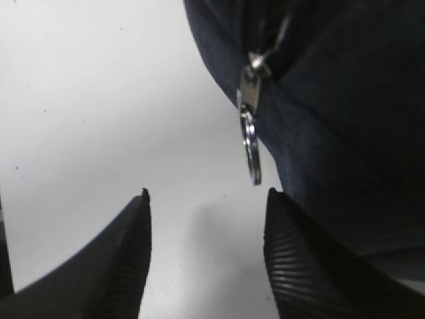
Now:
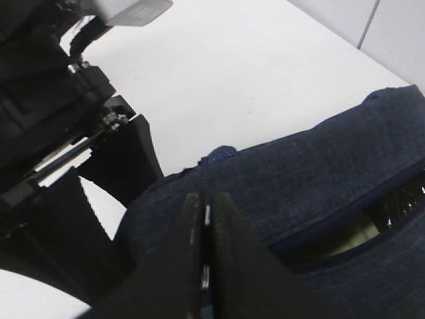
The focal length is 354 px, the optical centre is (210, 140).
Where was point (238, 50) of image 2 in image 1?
out of view
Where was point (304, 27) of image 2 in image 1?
out of view
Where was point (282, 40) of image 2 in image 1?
out of view
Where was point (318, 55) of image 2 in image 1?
out of view
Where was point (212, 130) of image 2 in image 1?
out of view
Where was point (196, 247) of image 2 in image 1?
on the gripper
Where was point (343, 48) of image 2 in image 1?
out of view
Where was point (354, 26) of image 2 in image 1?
out of view
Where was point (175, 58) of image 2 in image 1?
out of view
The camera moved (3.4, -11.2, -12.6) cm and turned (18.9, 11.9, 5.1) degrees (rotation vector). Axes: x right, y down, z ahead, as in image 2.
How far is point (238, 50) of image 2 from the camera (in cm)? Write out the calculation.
Same point in image 1: out of view, so can't triangulate
Depth by eye ≈ 56.6 cm
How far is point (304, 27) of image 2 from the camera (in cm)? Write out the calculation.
Same point in image 1: out of view, so can't triangulate
Depth by eye ≈ 60.5 cm
